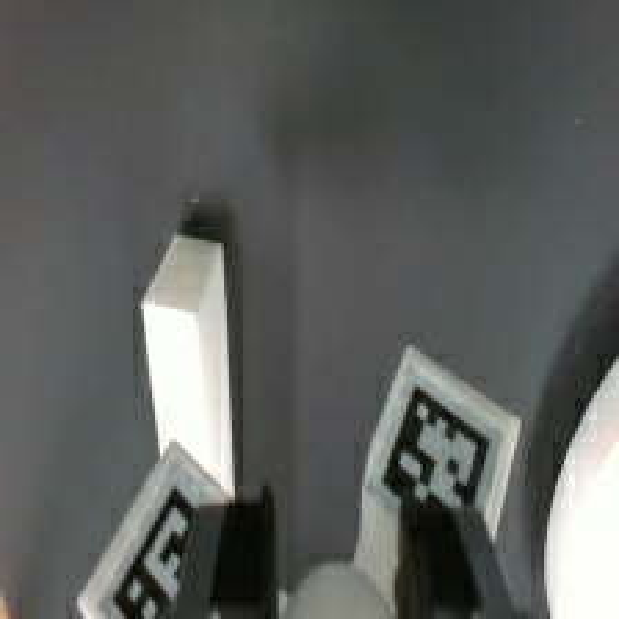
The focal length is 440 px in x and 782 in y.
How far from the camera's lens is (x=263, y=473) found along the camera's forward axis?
0.721 feet

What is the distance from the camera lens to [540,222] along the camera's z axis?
0.517ft

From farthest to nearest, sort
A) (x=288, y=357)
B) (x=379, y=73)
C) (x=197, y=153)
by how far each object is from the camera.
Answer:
(x=288, y=357)
(x=197, y=153)
(x=379, y=73)

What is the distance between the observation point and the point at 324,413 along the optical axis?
0.201 metres

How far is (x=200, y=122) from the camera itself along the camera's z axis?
0.545 ft

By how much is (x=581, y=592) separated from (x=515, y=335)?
0.081 metres

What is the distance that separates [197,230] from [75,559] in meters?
0.168

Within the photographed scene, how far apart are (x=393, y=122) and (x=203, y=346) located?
0.277ft

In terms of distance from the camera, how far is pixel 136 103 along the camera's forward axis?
6.62 inches

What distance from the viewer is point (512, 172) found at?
0.154m

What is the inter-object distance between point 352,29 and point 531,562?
0.541ft

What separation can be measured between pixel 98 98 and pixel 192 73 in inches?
1.57

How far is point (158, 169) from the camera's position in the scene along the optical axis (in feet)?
0.575

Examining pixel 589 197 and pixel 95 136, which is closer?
pixel 589 197

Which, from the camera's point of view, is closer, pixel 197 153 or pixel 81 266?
pixel 197 153

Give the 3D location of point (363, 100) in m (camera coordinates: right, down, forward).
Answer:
(0.017, -0.040, 0.154)

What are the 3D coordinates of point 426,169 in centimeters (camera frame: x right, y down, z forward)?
(4.1, -2.7, 15.8)

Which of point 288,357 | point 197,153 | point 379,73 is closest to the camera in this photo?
point 379,73

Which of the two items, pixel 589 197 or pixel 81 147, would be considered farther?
pixel 81 147

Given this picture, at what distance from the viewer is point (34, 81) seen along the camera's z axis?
0.563 ft

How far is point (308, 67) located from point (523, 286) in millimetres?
93

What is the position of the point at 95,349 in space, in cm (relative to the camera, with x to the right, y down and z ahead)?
(-10.5, 1.2, 21.1)

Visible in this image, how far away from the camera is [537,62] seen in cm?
14.1
